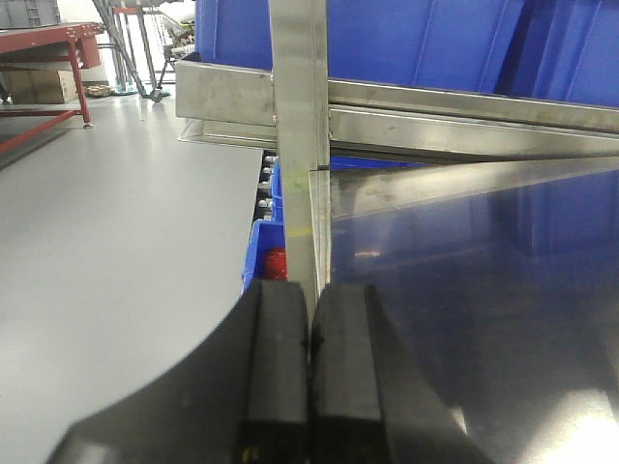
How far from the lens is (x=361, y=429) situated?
7.2 cm

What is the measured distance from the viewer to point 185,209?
6.019ft

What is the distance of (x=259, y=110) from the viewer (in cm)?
61.5

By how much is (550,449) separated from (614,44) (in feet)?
1.871

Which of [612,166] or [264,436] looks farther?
[612,166]

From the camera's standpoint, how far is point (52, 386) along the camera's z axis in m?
1.065

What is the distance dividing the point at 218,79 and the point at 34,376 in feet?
2.851

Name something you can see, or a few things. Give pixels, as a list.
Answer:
- steel post (300, 135)

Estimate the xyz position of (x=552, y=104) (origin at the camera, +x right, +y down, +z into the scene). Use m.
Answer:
(0.333, -0.140, 0.628)

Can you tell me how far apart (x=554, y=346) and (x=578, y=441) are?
7.6cm

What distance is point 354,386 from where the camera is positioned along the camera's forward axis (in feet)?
0.260

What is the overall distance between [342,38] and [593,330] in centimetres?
49.4

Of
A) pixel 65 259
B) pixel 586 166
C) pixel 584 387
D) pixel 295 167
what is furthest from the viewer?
pixel 65 259

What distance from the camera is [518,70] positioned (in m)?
0.723

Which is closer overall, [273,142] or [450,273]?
[450,273]

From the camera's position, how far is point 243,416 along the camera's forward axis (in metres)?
0.071

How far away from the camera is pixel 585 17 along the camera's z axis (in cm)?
63.2

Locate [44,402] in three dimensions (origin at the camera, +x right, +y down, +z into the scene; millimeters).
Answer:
(-540, 410, 1040)
